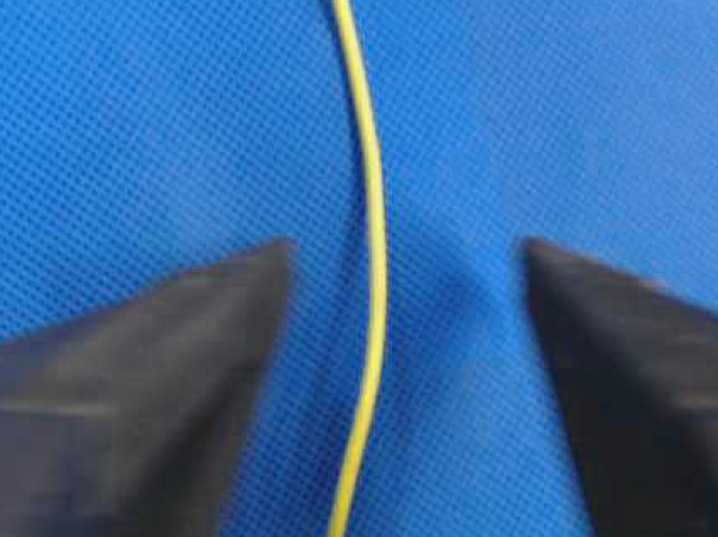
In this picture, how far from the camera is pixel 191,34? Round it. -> Estimated at 0.16 m.
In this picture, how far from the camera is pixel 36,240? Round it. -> Estimated at 0.15 m.
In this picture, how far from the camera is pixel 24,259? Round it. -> Estimated at 0.15 m.
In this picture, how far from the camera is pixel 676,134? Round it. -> Estimated at 0.18 m.
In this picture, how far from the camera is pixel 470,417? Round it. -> Estimated at 0.17 m.
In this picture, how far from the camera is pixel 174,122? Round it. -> Estimated at 0.16 m.
